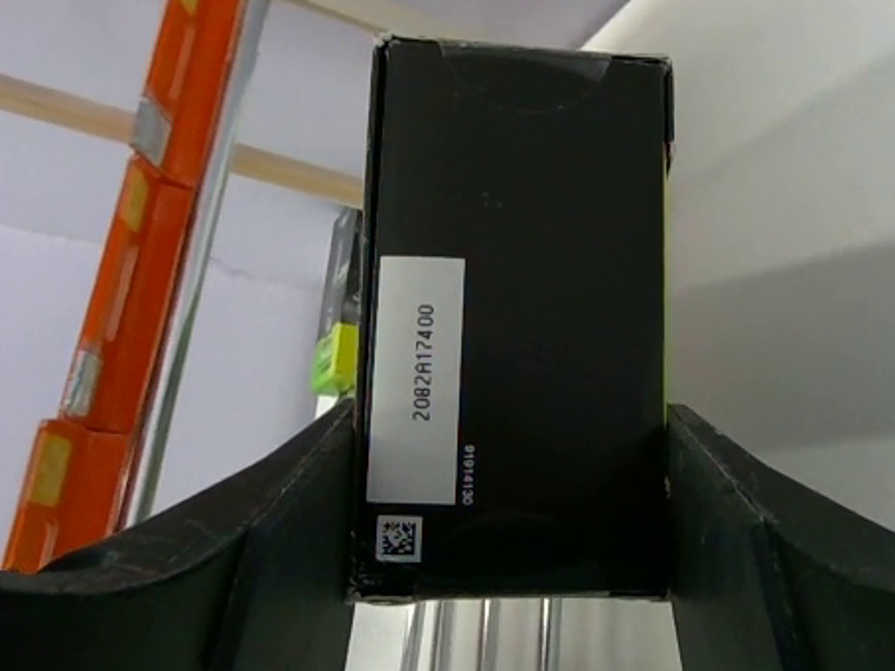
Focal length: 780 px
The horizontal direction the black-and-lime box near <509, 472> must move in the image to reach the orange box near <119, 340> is left.
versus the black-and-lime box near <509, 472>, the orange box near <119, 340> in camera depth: farther
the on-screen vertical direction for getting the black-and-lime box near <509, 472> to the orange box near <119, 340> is up
